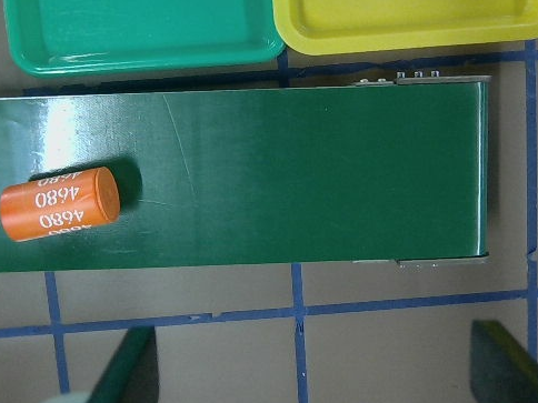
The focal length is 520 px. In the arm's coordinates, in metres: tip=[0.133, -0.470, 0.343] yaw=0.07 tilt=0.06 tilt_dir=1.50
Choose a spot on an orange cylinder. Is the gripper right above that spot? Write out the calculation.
Orange cylinder: pixel (66, 203)
Going straight down, the gripper lands at: (285, 198)
Error right in the image: about -0.175 m
Error up in the image: about 0.002 m
Image right, in the arm's axes = (cos(yaw), sin(yaw)) = (cos(0.07), sin(0.07)) = (0.998, 0.070)
Image up, in the arm's axes = (-sin(yaw), cos(yaw)) = (-0.070, 0.998)
Move = error right * image right + error up * image up = -0.175 * (0.998, 0.070) + 0.002 * (-0.070, 0.998) = (-0.175, -0.010) m
Target = tip + move = (0.133, -0.470) + (-0.175, -0.010) = (-0.042, -0.480) m
Distance to move = sqrt((-0.175)^2 + (-0.010)^2) = 0.175 m
Lined up (within 0.02 m)? 0.175 >= 0.02, so no
